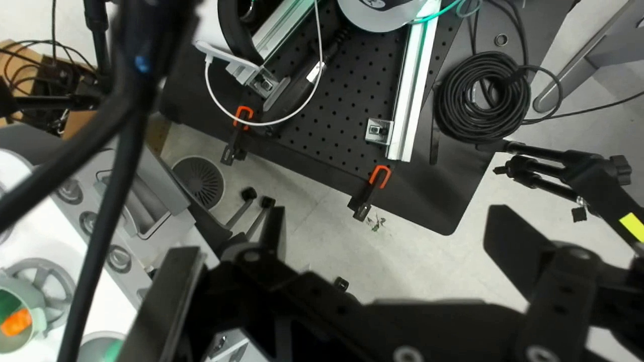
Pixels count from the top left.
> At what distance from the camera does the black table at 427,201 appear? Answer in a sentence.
From the viewpoint of this photo, the black table at 427,201 is 69.1 centimeters away.
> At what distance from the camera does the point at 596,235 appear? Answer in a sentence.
From the viewpoint of this photo, the point at 596,235 is 151.7 centimeters away.
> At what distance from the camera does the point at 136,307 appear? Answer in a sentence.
From the viewpoint of this photo, the point at 136,307 is 63.8 centimeters away.
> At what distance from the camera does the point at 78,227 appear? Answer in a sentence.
From the viewpoint of this photo, the point at 78,227 is 62.2 centimeters away.
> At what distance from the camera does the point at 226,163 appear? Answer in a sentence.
From the viewpoint of this photo, the point at 226,163 is 65.5 centimeters away.
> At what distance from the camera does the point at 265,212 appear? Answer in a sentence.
From the viewpoint of this photo, the point at 265,212 is 151.1 centimeters away.
